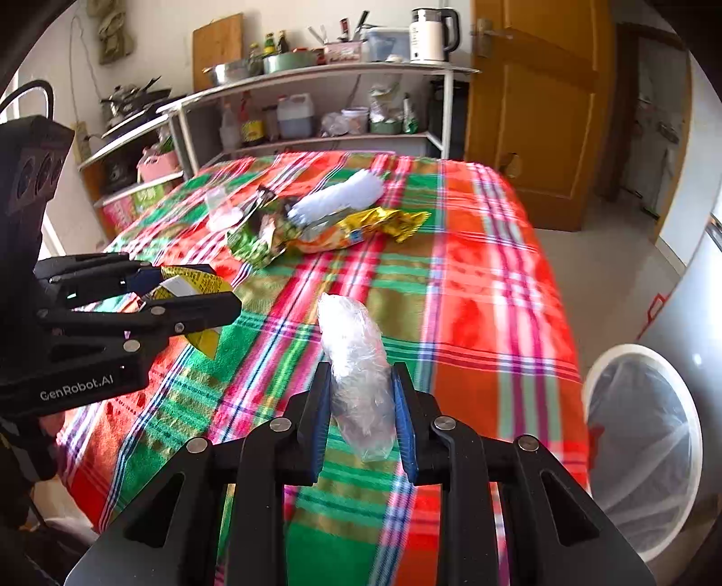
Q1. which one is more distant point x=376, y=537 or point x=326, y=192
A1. point x=326, y=192

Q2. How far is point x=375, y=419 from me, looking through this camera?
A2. 9.8 centimeters

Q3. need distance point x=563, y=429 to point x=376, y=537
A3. 11.9 centimeters

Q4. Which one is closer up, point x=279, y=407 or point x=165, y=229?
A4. point x=279, y=407

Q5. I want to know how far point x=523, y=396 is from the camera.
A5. 13.8 centimeters

